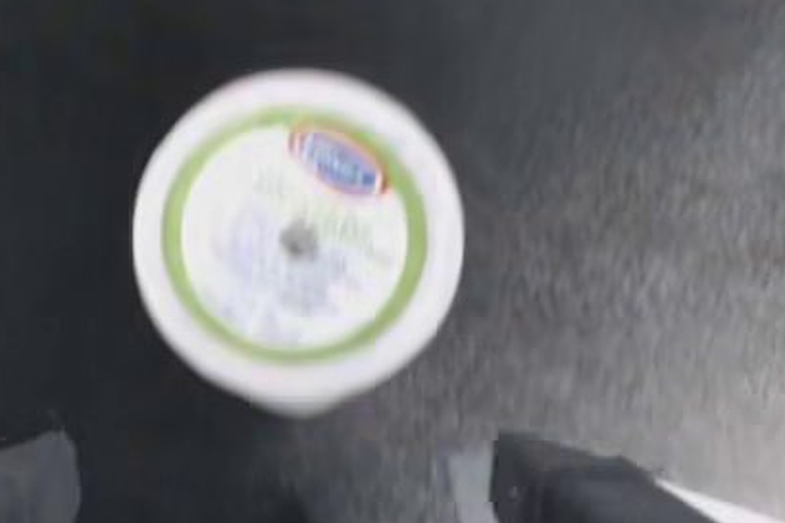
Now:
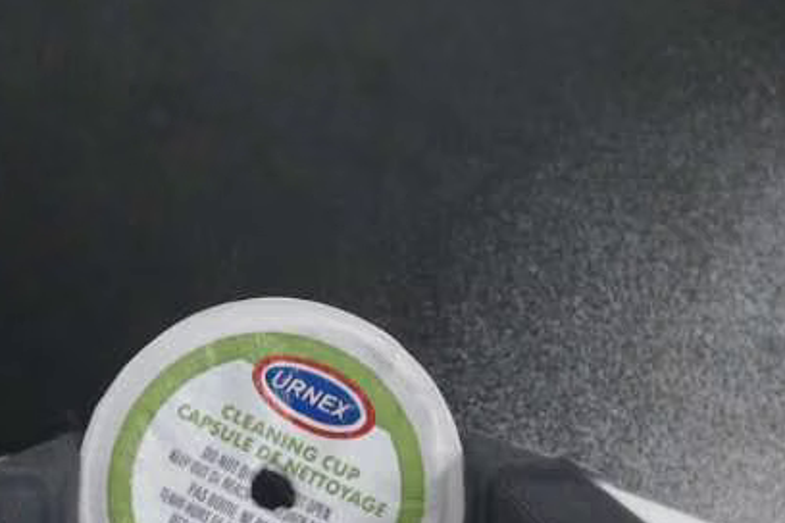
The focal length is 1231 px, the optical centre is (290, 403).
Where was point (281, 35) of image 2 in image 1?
out of view
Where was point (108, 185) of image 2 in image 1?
[112, 21]
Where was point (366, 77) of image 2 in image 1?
out of view
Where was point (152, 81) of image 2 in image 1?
out of view
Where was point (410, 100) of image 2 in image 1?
out of view
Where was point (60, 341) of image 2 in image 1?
[64, 175]
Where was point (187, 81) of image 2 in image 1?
out of view
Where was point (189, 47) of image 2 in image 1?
out of view
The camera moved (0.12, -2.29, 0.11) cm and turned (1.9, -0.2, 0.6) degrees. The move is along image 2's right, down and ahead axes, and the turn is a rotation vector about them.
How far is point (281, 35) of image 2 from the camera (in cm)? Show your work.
Match in image 1: out of view, so can't triangulate
Depth by eye: about 24.2 cm
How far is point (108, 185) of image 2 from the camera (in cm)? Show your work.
Match in image 1: (112, 21)
Lens distortion: small
Corrected for the turn = (112, 21) rotated by (-1.9, 0.2, -0.6) degrees = (114, 67)
Disparity in y = 67 - 185 = -118 px
Pixels from centre = 67 - 403 = -336 px
Depth = (focal length * move down - pixels from centre * move ahead) / disparity = (1231 * (-2.29) - (-336) * 0.11) / (-118) = (-2818.99 - (-36.96)) / (-118) = -2782.03 / (-118) = 23.6 cm
